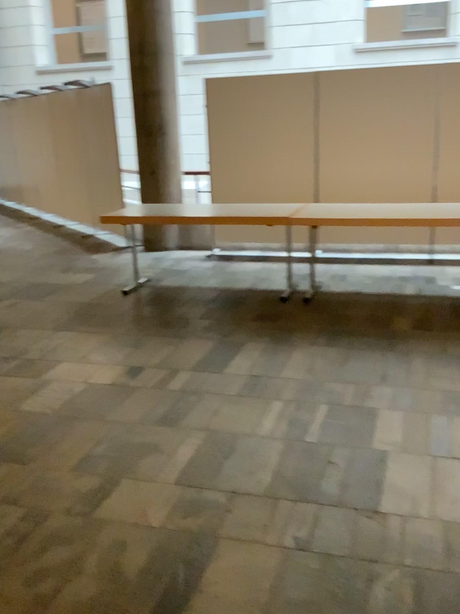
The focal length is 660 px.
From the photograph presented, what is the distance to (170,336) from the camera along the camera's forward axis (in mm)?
4775

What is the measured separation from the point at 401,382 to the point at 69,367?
207cm

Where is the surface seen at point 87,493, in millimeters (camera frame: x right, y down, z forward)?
(-601, 788, 2783)

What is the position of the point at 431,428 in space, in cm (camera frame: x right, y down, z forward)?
(99, 60, 322)

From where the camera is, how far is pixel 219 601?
213 centimetres

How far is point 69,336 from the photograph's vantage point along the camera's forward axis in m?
4.80

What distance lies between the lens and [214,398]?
12.2ft

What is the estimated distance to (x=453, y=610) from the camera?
2.05 meters

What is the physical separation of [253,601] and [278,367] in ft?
6.90

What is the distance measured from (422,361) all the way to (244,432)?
141cm

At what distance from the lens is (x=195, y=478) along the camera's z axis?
2881 millimetres

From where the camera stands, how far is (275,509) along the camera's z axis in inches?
103

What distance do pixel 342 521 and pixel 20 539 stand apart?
1.23m

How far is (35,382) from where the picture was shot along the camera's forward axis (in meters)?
4.01

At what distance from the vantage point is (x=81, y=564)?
2.34 metres

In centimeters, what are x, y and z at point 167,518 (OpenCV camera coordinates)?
(-25, 83, 259)
